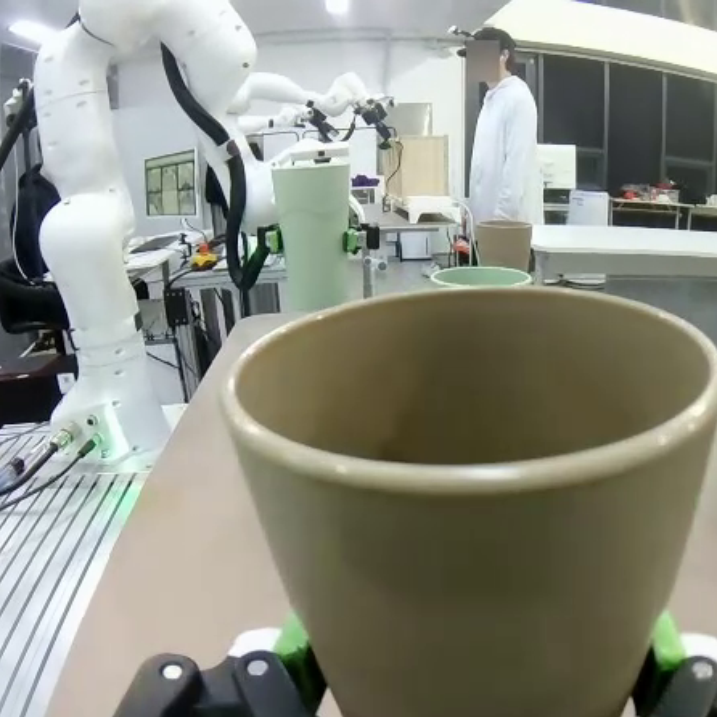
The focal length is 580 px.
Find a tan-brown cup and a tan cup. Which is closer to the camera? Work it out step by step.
Tan-brown cup: at (385, 433), depth ~ 12.2 cm
Tan cup: at (502, 240), depth ~ 84.1 cm
Comparison: 12.2 < 84.1
Closer to the camera: tan-brown cup
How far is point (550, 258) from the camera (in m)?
1.734
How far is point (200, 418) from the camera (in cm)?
61.2
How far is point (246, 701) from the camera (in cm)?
8.2
